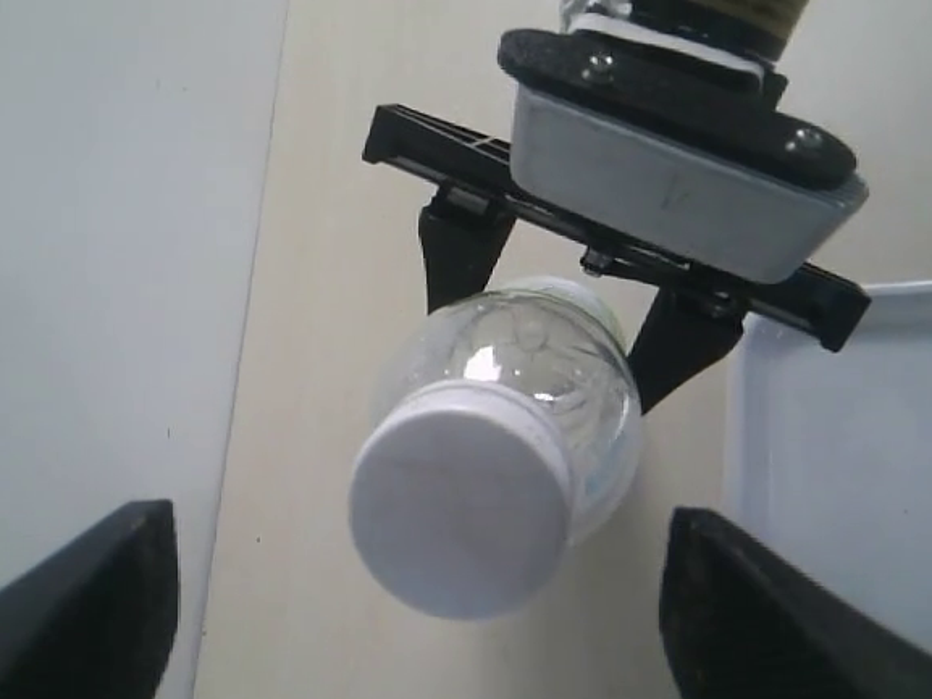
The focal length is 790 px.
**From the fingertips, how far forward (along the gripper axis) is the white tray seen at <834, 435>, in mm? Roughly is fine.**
183 mm forward.

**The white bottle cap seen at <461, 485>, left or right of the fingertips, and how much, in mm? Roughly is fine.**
5 mm right, roughly.

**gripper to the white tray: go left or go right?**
Pretty sure it's right.

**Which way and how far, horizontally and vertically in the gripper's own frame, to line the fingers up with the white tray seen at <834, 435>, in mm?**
Move 161 mm right and 69 mm down.

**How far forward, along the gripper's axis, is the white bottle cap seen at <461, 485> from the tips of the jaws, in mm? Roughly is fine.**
Close to 6 mm.

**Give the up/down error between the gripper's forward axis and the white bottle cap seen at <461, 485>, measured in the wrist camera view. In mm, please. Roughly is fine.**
Target offset 10 mm up.

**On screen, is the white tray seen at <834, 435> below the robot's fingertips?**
No.

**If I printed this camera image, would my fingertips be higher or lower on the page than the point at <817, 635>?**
The fingertips are higher in the camera image.

